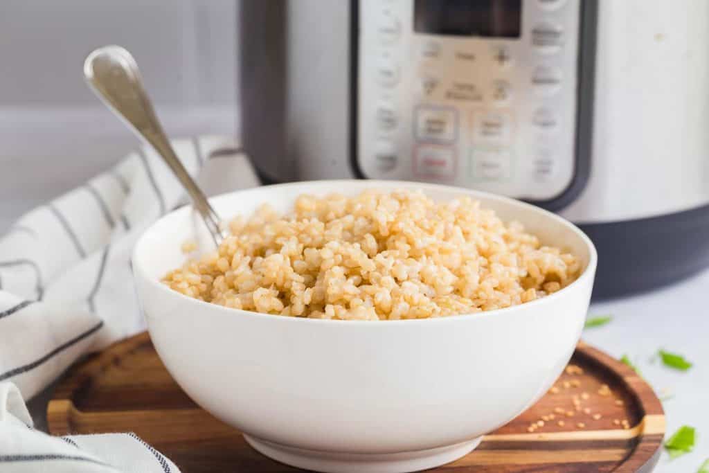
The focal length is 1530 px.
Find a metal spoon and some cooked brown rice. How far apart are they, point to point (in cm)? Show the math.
Metal spoon: pixel (142, 118), depth: about 69.1 cm
Cooked brown rice: pixel (376, 259), depth: about 56.4 cm
Offset across the image: about 12.1 cm
Depth offset = 69.1 - 56.4 = 12.7 cm
Straight-line distance = sqrt(offset across the image^2 + depth offset^2) = sqrt(12.1^2 + 12.7^2) = 17.5 cm
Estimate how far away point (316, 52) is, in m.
0.734
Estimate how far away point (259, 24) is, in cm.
76.3
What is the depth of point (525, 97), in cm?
69.7
